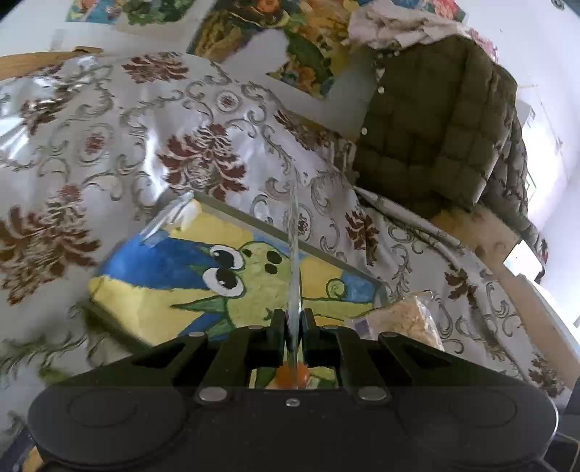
I'd like the distance from the camera to pixel column 448, row 245.
(A) 8.2 cm
(B) 52.2 cm
(C) 28.1 cm
(D) 15.2 cm
(B)
Estimate the camera's range to pixel column 199, row 36.
(A) 65.2 cm
(B) 125.9 cm
(A)
I want to know how far pixel column 220, row 129 is from the camera.
(A) 22.5 cm
(B) 47.0 cm
(C) 10.8 cm
(D) 97.9 cm
(B)
hey which is further back, pixel column 163, row 74 or pixel column 434, row 443
(A) pixel column 163, row 74
(B) pixel column 434, row 443
(A)
Between pixel column 163, row 74 and pixel column 199, row 36, what's the distance?
(A) 19.3 cm
(B) 39.4 cm
(B)
From where the camera is, is pixel column 496, row 209 the more distant one compared to pixel column 252, row 198?
(A) No
(B) Yes
(B)
